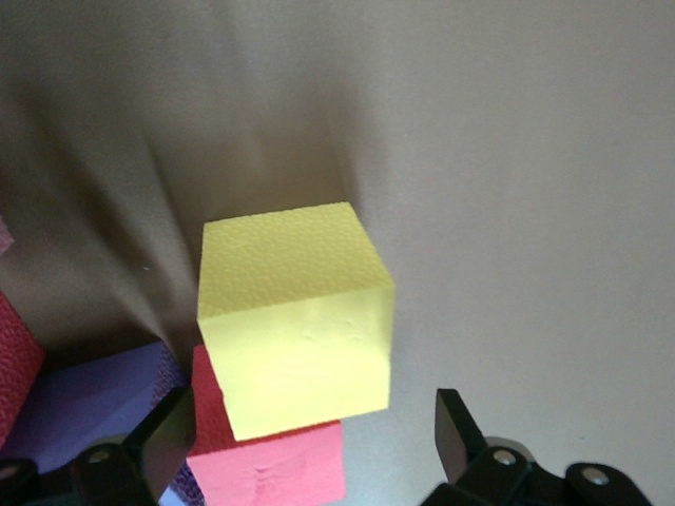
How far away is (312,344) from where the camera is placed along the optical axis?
0.433 feet

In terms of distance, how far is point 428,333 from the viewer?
0.760 ft

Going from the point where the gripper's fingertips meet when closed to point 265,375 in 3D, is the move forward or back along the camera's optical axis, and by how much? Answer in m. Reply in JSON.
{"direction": "back", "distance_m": 0.030}

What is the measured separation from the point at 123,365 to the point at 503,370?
224 millimetres

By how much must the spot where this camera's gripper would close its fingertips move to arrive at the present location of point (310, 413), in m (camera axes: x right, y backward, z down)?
(-0.001, 0.014, -0.004)

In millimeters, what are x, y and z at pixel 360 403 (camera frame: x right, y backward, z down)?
(7, -154, 55)

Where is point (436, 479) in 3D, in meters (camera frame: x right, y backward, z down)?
(0.077, -0.330, 0.180)

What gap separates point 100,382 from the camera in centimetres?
17.6

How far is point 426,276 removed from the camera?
0.681 ft

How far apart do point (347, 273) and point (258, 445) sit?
0.259 ft

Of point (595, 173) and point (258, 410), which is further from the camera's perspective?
point (595, 173)

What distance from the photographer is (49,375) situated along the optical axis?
184 mm

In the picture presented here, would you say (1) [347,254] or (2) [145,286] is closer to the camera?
(1) [347,254]

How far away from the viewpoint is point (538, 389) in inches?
11.48

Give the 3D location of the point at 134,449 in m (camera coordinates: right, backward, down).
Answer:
(-0.058, -0.114, 0.054)

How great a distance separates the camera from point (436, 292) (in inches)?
8.48

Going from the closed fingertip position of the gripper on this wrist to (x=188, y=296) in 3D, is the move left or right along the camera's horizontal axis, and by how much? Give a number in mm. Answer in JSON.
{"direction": "left", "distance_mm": 58}

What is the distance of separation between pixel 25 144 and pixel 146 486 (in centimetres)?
11.7

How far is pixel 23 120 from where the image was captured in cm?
13.1

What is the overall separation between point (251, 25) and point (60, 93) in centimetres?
6.5

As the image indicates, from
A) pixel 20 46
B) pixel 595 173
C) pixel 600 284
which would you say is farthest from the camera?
pixel 600 284

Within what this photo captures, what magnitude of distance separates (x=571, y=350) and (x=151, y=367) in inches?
10.15

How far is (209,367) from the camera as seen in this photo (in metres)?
0.186

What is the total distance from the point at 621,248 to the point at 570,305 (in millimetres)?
43

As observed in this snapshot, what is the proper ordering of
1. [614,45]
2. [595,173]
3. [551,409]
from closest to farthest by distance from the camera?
[614,45], [595,173], [551,409]

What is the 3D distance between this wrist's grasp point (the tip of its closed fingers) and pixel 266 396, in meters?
0.032

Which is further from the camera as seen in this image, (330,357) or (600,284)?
(600,284)
